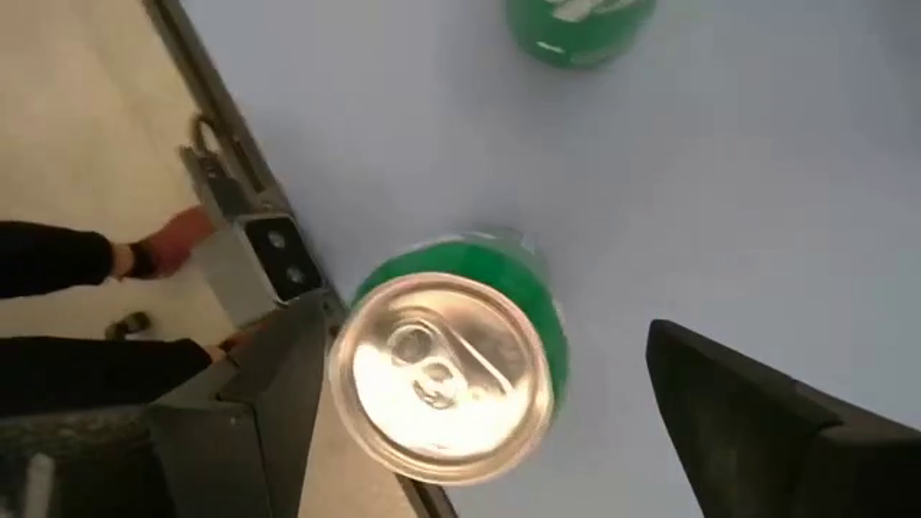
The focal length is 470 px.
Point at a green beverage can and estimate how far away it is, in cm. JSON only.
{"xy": [573, 33], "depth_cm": 16.6}
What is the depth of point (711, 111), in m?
0.196
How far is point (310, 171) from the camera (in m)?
0.226
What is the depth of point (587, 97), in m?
0.203
